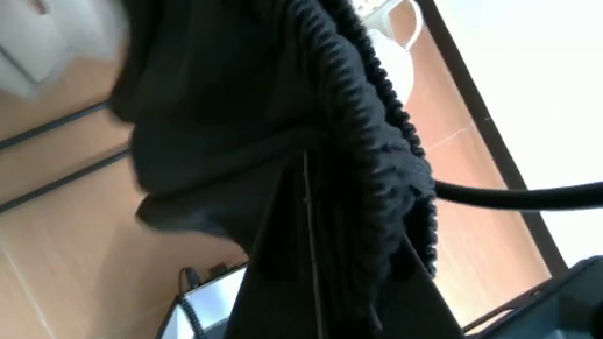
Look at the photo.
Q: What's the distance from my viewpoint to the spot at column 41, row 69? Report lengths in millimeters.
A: 1073 mm
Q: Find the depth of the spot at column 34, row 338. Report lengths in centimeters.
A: 99.1 cm
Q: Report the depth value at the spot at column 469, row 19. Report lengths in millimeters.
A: 1452 mm
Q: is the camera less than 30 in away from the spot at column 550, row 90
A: no
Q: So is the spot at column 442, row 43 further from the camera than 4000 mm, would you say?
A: no
